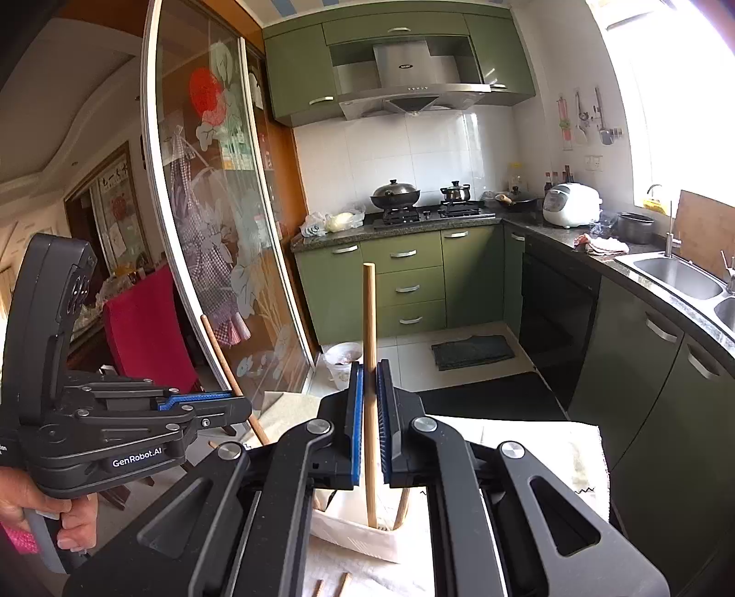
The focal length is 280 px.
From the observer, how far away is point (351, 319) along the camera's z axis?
1834 millimetres

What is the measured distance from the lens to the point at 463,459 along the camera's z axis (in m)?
0.063

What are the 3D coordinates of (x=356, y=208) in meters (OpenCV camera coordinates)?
(-0.065, -0.710, 2.039)

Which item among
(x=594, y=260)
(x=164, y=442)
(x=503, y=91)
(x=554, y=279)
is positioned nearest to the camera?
(x=164, y=442)

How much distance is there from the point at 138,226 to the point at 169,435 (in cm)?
317.7

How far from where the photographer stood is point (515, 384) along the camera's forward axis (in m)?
1.320

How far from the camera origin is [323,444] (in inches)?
2.96

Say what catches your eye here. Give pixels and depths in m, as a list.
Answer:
- basket [353, 528]: 0.165 m

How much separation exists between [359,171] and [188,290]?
1.601 metres

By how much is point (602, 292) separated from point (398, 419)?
0.996 metres

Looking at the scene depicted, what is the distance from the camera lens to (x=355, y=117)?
172.8 cm

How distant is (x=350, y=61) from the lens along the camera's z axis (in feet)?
4.892

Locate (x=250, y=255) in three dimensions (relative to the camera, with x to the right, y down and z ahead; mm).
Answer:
(-507, -213, 1173)

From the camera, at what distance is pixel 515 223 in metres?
1.309

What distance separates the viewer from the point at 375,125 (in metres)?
1.776

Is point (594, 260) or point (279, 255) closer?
point (594, 260)

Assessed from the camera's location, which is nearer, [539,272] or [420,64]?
[539,272]

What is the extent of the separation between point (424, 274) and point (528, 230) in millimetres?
685
